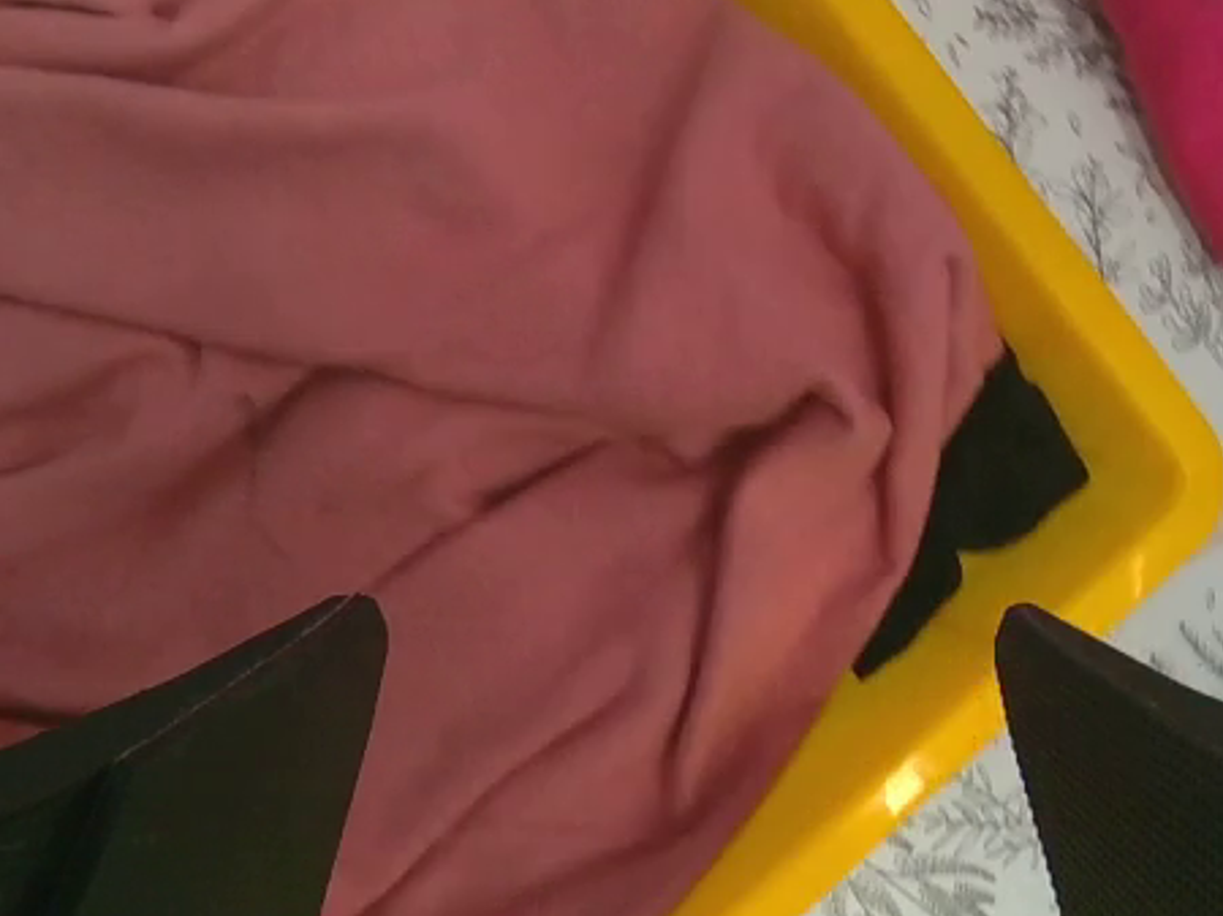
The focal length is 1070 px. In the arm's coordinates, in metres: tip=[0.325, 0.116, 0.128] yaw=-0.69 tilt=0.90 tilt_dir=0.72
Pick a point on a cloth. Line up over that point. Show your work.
Cloth: at (327, 229)
Spot straight below the gripper: (612, 587)
Gap right in the image ~ -0.055 m
Gap up in the image ~ 0.067 m
Image right, in the arm's axes = (cos(yaw), sin(yaw)) = (cos(-0.69), sin(-0.69)) = (0.771, -0.637)
Image up, in the arm's axes = (-sin(yaw), cos(yaw)) = (0.637, 0.771)
Move = gap right * image right + gap up * image up = -0.055 * (0.771, -0.637) + 0.067 * (0.637, 0.771) = (0.000, 0.087) m
Goal = tip + move = (0.325, 0.116) + (0.000, 0.087) = (0.325, 0.203) m
Distance to move = sqrt(0.000**2 + 0.087**2) = 0.087 m
Lined up to begin with (within 0.02 m)? 0.087 >= 0.02, so no
